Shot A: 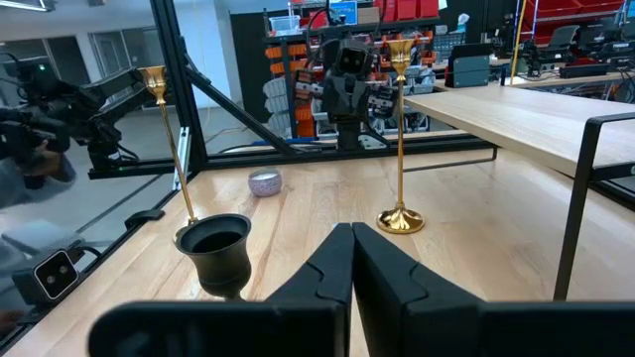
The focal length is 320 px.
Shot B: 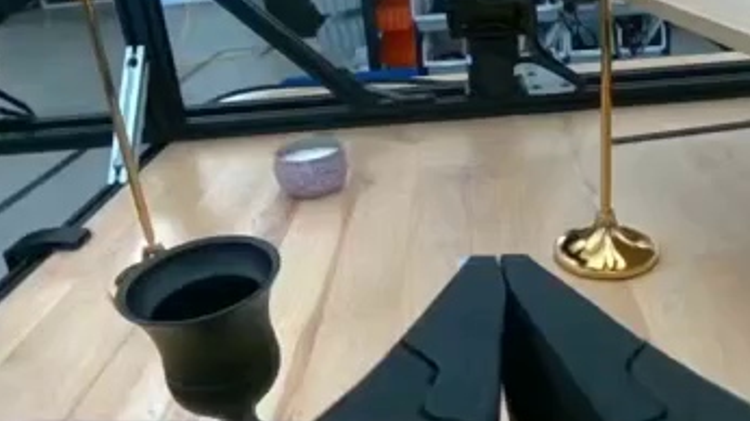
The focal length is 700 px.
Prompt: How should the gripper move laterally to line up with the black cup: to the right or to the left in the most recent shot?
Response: left

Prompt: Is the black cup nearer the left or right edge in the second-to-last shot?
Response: left

